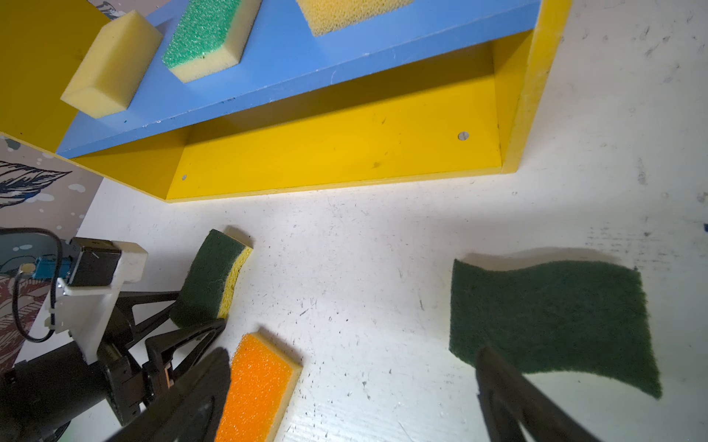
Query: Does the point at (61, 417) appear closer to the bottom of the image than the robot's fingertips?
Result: yes
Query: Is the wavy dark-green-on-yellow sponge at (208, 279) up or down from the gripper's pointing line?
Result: down
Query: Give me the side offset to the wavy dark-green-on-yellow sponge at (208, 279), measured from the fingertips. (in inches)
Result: left: 6.8 inches
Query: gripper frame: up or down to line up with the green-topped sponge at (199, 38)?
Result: up
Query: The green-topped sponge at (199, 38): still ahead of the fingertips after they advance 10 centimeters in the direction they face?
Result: yes
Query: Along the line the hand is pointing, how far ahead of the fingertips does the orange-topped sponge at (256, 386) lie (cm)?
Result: ~7.9 centimeters
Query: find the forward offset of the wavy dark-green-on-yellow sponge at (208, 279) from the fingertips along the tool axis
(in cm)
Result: ~17.9 centimeters
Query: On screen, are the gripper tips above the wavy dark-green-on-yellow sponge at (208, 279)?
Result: no
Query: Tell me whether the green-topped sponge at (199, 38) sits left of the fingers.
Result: yes
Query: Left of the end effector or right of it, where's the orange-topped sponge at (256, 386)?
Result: left
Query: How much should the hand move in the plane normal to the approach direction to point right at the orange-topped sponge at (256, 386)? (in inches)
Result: left: 3.4 inches / down: 5.8 inches
